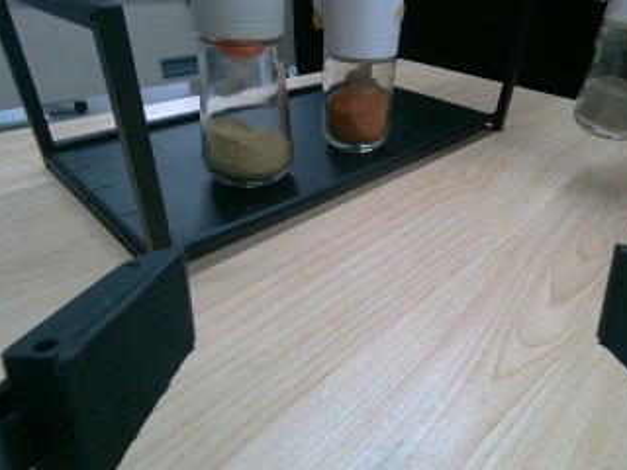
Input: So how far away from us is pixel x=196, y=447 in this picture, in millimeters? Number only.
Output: 175
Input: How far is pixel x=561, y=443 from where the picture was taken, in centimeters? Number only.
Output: 17.1
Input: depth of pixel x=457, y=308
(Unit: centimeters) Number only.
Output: 24.1
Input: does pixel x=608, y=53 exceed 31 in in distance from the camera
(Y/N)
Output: N.
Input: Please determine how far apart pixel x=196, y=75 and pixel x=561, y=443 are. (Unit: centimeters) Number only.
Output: 183.9
